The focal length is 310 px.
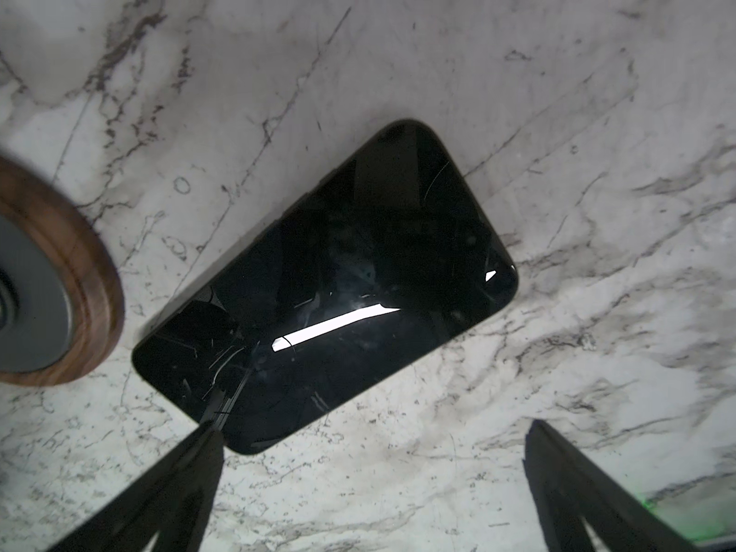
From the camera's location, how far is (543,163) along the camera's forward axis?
10.1 centimetres

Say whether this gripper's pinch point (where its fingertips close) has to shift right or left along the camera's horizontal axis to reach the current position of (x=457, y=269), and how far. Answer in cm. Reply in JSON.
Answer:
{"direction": "right", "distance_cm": 3.1}

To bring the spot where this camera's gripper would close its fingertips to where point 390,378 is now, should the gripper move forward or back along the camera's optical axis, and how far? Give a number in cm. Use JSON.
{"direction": "forward", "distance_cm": 4.4}

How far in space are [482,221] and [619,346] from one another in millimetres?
81

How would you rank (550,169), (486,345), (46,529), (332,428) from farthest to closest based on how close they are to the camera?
(46,529) → (332,428) → (486,345) → (550,169)

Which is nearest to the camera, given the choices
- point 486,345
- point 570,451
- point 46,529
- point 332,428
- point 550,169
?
point 570,451

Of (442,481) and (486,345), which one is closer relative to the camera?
(486,345)

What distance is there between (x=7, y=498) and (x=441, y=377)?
255 mm

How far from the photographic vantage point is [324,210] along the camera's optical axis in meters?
0.108

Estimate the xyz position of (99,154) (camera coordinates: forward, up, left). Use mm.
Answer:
(106, 39, 92)

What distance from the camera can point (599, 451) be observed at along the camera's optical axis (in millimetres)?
154

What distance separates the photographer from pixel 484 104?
0.095 m

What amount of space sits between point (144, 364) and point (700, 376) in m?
0.241

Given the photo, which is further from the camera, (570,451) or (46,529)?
(46,529)

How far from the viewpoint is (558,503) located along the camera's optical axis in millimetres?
84

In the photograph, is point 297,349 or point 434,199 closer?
point 434,199

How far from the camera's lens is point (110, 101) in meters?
0.100

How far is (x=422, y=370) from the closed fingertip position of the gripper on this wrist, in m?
0.047

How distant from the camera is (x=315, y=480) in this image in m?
0.169

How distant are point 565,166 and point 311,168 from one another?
3.36 inches

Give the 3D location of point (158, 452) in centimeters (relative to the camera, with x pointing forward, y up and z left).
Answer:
(16.4, -8.5, 10.8)

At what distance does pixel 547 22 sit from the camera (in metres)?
0.086

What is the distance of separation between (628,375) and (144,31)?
215mm

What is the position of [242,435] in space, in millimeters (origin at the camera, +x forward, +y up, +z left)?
(152, -72, 60)

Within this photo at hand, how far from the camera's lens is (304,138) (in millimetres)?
101

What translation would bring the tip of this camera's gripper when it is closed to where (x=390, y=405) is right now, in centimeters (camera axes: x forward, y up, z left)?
(5.0, -0.8, -0.8)

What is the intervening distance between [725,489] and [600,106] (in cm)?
20.3
